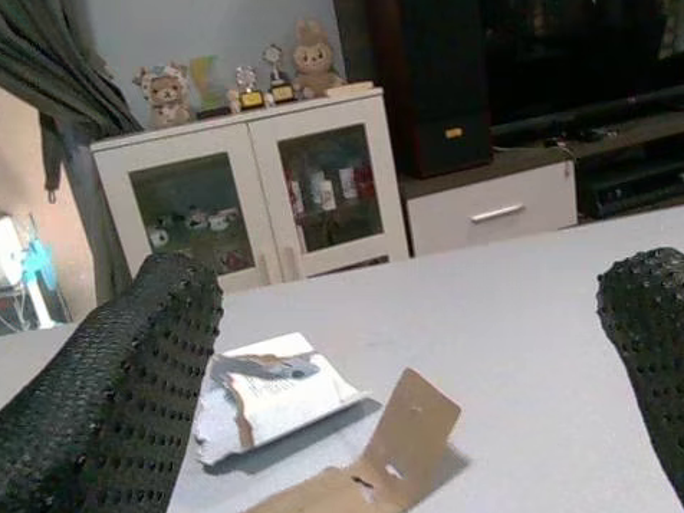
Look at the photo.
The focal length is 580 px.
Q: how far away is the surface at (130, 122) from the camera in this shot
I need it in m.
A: About 1.452 meters from the camera.
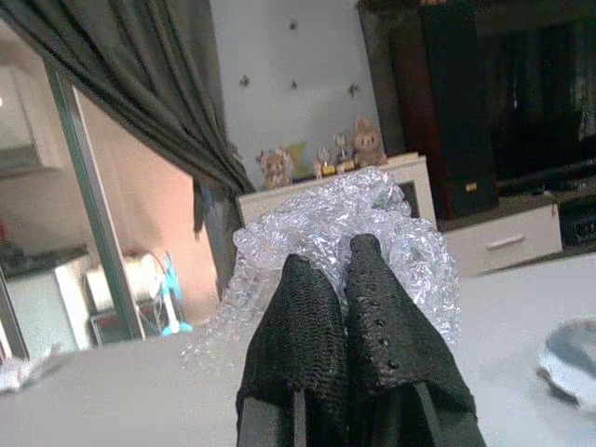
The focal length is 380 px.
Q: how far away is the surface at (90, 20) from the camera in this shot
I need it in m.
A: About 1.228 meters from the camera.
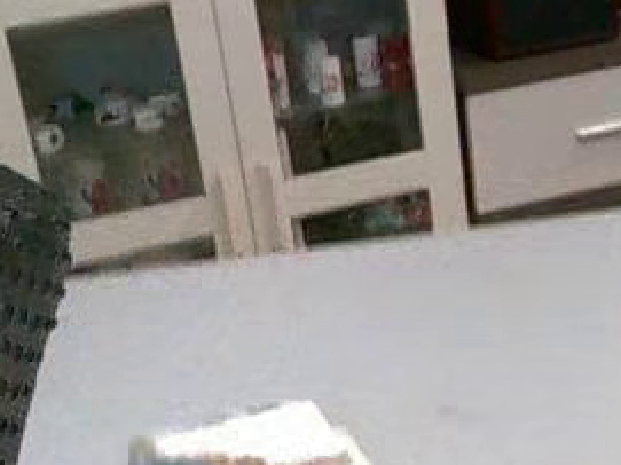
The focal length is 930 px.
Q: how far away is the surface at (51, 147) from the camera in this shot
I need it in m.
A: About 1.236 meters from the camera.
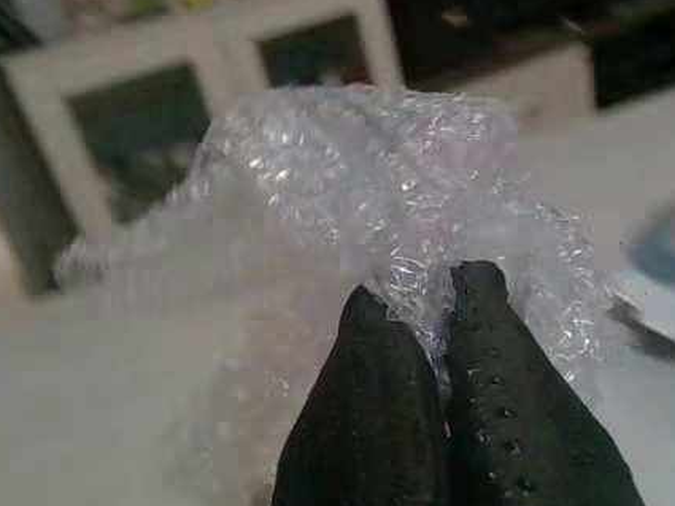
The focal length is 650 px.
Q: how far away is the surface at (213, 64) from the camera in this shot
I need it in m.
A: About 1.065 meters from the camera.
